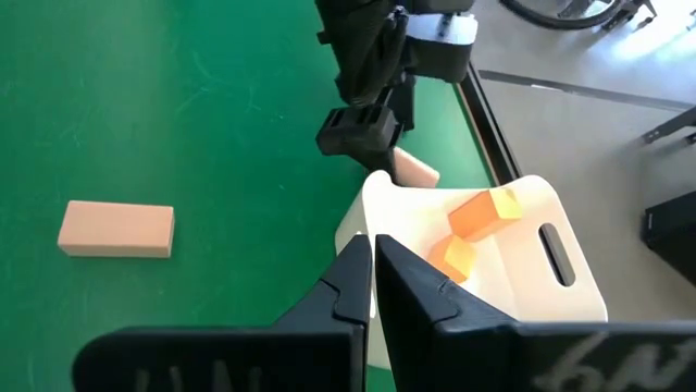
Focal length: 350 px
How far is the spot at (168, 68) from the spot at (518, 102), in millimetres? Roughly is fine.
The spot at (518, 102) lies at a distance from the spot at (168, 68) of about 2169 millimeters.

How far is the spot at (38, 201) from the spot at (484, 48), in millimetres? Roughly is fine.
The spot at (484, 48) lies at a distance from the spot at (38, 201) of about 2463 millimeters.

How far is the spot at (387, 315) from the spot at (483, 163), in millimetres? Roughly is fine.
The spot at (483, 163) lies at a distance from the spot at (387, 315) of about 373 millimeters.

hey which is further back, the spot at (175, 309) or the spot at (168, 68)
Of the spot at (175, 309) and the spot at (168, 68), the one with the larger depth is the spot at (168, 68).

Of the spot at (387, 315) and the spot at (518, 102), which has the smaller depth?
Out of the spot at (387, 315) and the spot at (518, 102), closest to the camera is the spot at (387, 315).

Camera-to-spot at (38, 201) range, in millimetres? Roughly is fine.
From where the picture was taken, the spot at (38, 201) is about 239 millimeters away.

How much more remote from the camera is the spot at (484, 48) than the spot at (483, 163), in millimetres? Roughly is fine.
Along the depth axis, the spot at (484, 48) lies beyond the spot at (483, 163) by 1815 millimeters.

